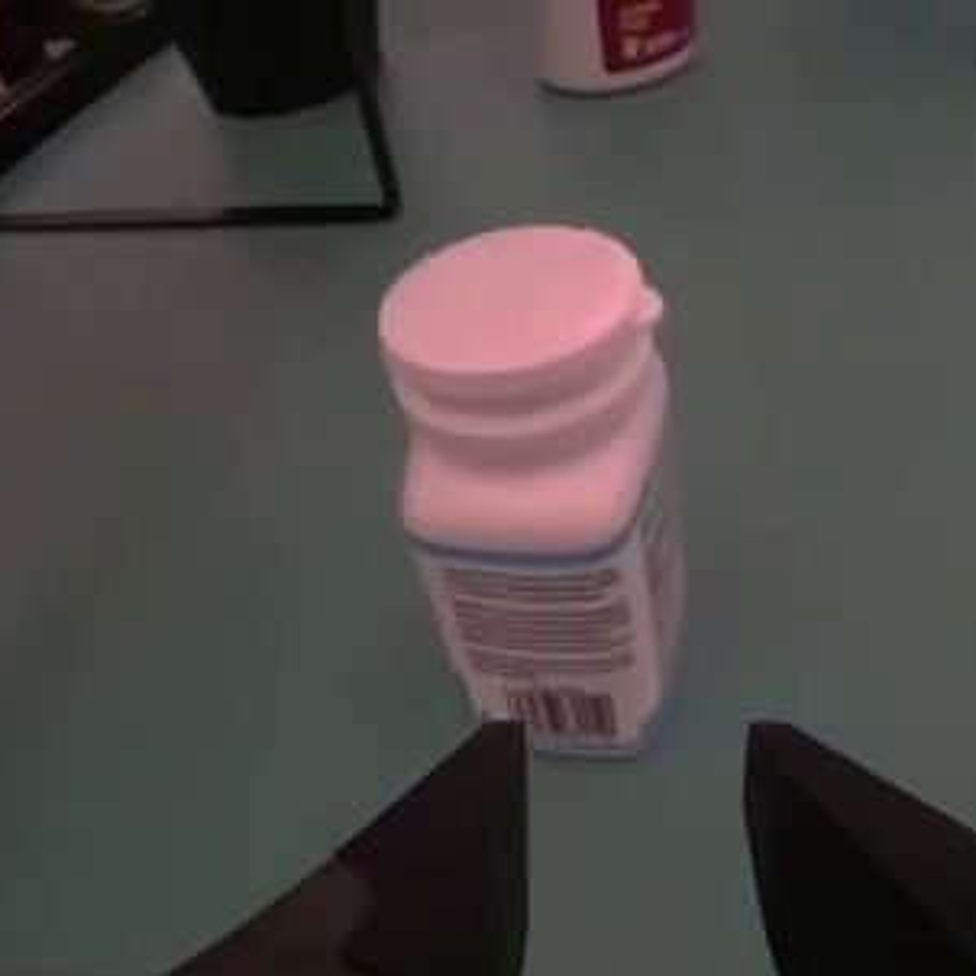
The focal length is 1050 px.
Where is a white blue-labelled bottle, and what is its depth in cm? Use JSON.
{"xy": [528, 486], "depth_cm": 15.0}
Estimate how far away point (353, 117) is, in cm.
42.9
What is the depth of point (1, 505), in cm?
28.0
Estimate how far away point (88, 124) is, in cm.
47.5
